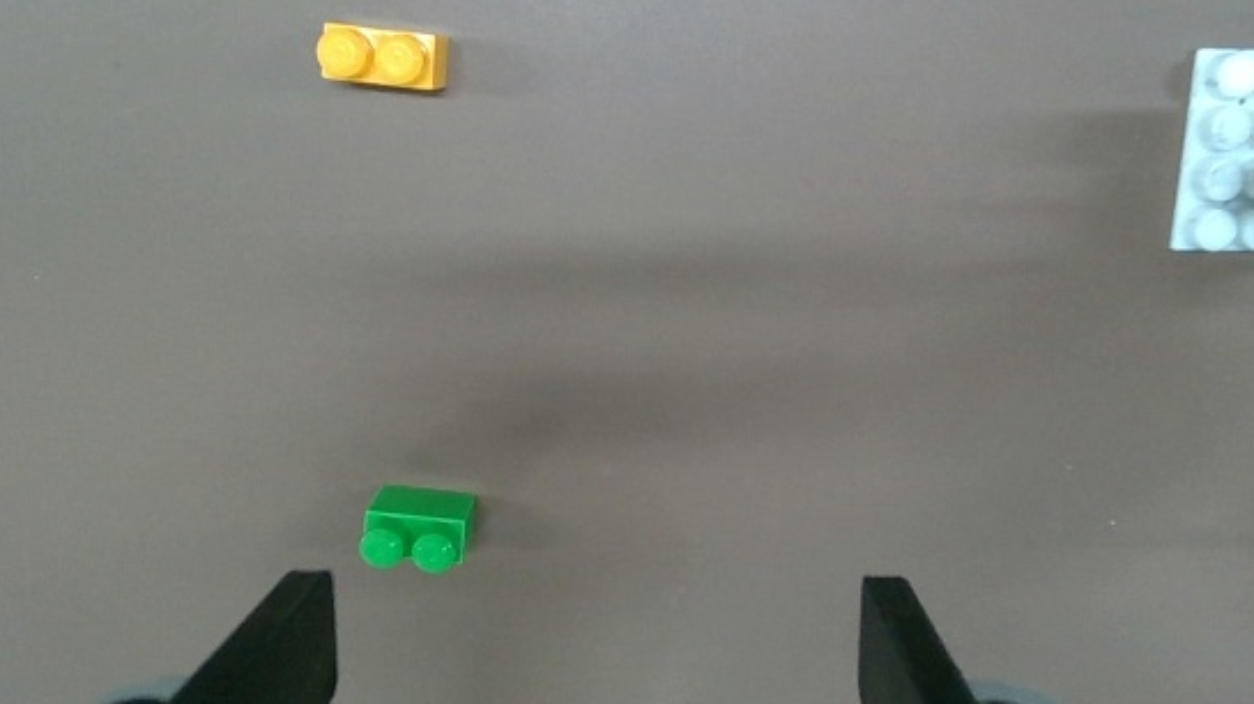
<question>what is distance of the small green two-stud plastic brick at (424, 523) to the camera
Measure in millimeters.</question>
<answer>Maybe 553 millimeters.</answer>
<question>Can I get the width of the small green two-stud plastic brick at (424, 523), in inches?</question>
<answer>That'd be about 2.6 inches.</answer>
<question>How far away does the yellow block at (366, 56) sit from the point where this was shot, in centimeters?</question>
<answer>It's roughly 48.7 centimeters from the lens.</answer>
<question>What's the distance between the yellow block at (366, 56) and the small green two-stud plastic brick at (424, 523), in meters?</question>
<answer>Approximately 0.284 meters.</answer>
